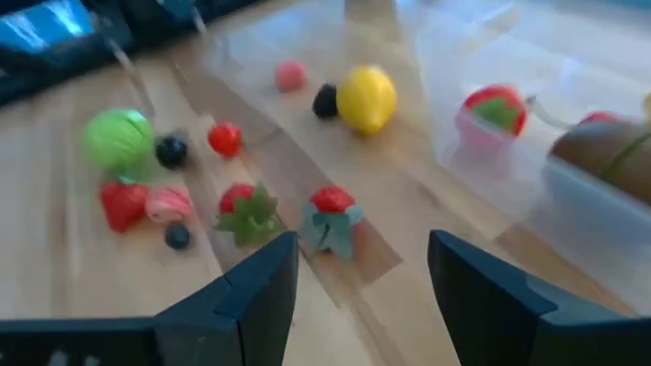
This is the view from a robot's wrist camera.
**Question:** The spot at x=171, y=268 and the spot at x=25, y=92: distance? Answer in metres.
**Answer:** 0.391 meters

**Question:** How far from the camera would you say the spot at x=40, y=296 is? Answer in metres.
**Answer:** 0.220 meters

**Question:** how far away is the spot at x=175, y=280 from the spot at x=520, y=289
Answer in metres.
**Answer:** 0.193 meters

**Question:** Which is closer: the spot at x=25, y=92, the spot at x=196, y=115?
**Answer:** The spot at x=196, y=115

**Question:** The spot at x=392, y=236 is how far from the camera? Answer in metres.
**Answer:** 0.201 meters

